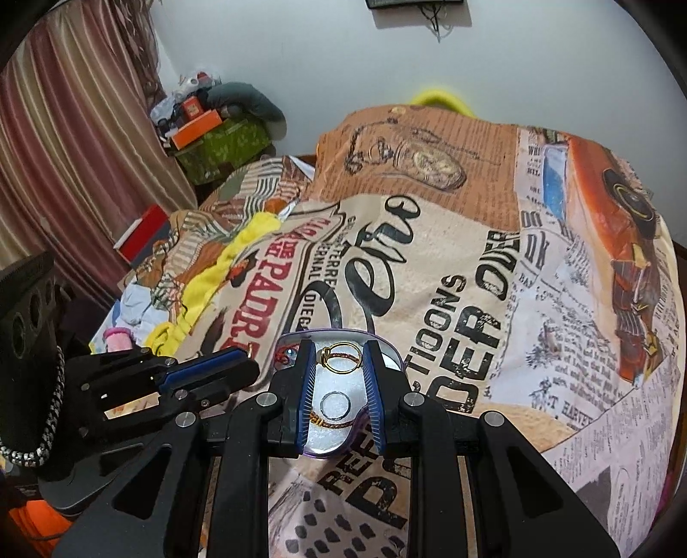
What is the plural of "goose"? The plural of "goose" is "geese".
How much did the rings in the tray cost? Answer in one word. Unknown
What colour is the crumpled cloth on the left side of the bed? The crumpled cloth is yellow.
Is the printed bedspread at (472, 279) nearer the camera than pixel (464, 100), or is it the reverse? That's the printed bedspread at (472, 279).
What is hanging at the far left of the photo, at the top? It is a striped curtain.
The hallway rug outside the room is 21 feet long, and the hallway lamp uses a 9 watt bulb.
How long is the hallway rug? The hallway rug is 21 feet long.
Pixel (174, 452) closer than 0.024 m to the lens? No.
